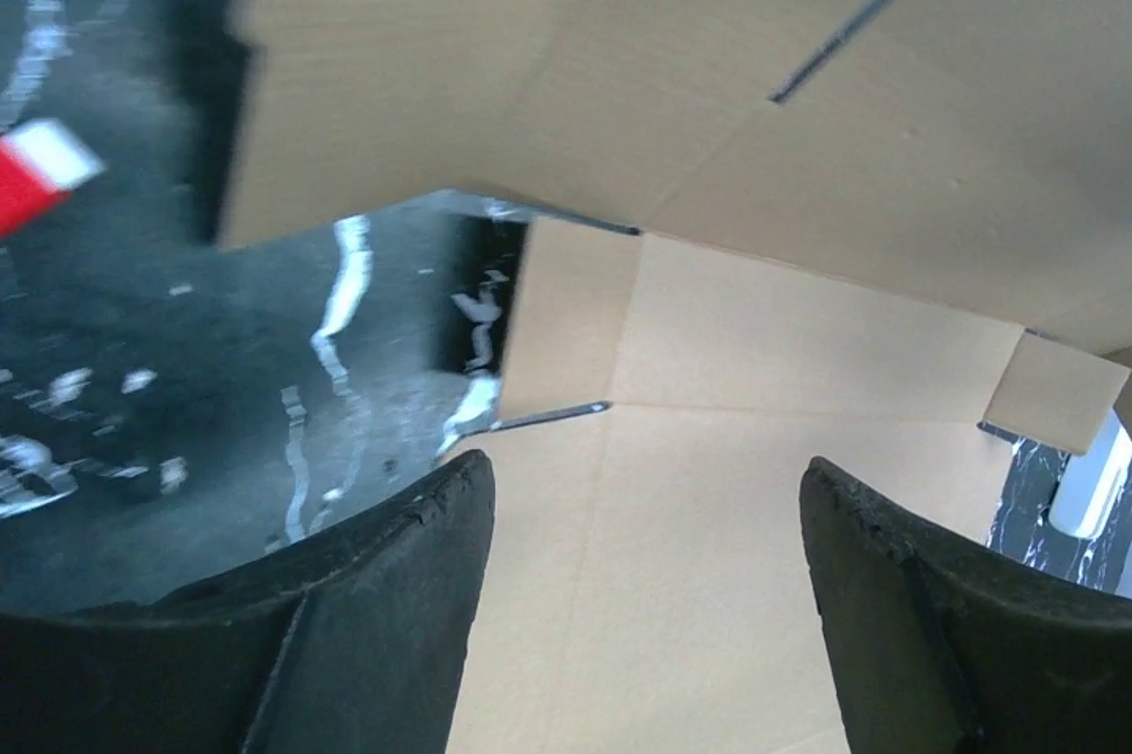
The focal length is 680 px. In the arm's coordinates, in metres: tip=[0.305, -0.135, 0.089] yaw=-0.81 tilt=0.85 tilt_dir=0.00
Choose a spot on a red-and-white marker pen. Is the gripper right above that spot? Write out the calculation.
Red-and-white marker pen: pixel (47, 164)
Going straight down, the gripper lands at: (498, 385)
Gap right in the image ≈ -0.091 m
Gap up in the image ≈ 0.063 m
Image right, in the arm's axes = (cos(yaw), sin(yaw)) = (cos(-0.81), sin(-0.81)) = (0.689, -0.724)
Image up, in the arm's axes = (-sin(yaw), cos(yaw)) = (0.724, 0.689)
Move = gap right * image right + gap up * image up = -0.091 * (0.689, -0.724) + 0.063 * (0.724, 0.689) = (-0.017, 0.109) m
Goal = tip + move = (0.305, -0.135) + (-0.017, 0.109) = (0.288, -0.026) m
Distance to move = sqrt((-0.017)^2 + 0.109^2) = 0.110 m
Lined up (within 0.02 m)? 0.110 >= 0.02, so no
